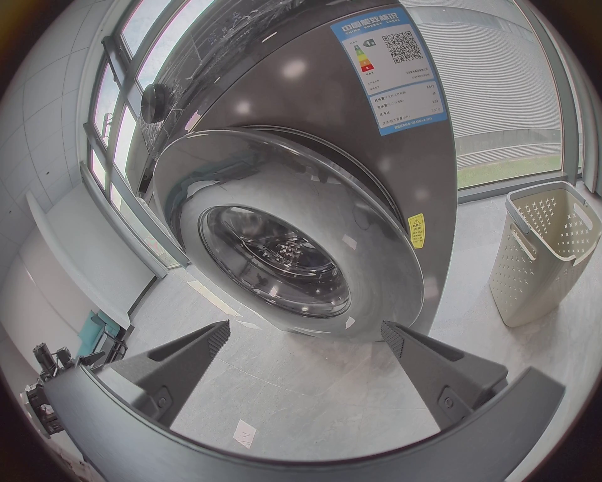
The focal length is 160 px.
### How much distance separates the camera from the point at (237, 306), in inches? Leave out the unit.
38

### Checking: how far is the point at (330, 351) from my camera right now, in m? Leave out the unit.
0.53

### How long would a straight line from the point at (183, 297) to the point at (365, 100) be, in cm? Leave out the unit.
209

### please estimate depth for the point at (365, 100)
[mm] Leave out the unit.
107

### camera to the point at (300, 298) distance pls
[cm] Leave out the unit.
41

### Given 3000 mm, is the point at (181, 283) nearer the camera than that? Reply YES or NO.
YES

